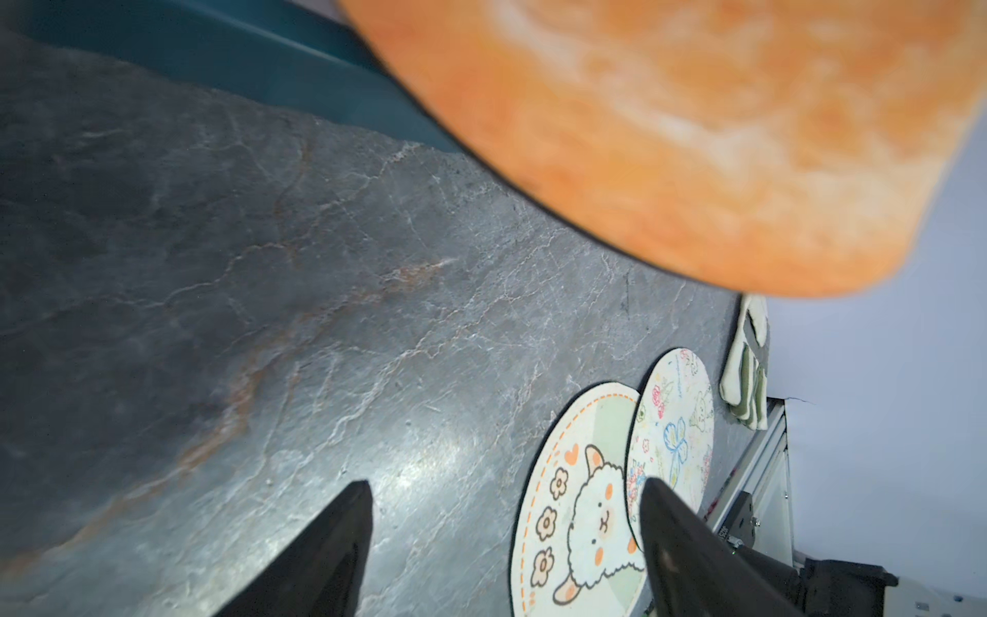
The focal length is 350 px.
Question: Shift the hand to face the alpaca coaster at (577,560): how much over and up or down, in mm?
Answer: 54mm to the right and 156mm down

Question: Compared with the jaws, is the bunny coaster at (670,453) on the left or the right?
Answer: right

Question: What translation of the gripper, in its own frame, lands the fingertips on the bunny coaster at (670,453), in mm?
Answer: 155mm to the right, 160mm down and 155mm forward

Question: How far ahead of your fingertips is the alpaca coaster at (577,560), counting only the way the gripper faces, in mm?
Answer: 70mm

